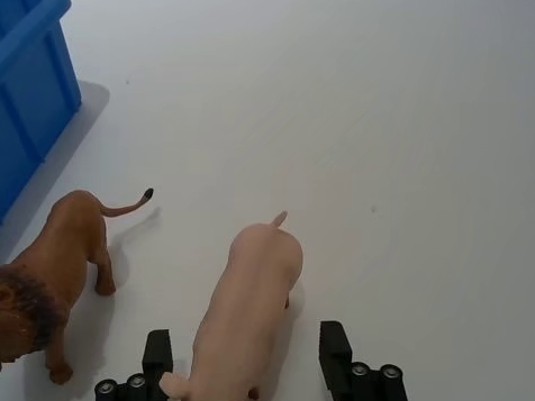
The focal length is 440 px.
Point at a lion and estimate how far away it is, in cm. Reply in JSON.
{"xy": [27, 291], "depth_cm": 14.2}
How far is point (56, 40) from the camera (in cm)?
24.2
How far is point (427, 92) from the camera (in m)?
0.304
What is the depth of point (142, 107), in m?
0.292
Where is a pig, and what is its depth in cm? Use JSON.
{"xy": [242, 295], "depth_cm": 16.1}
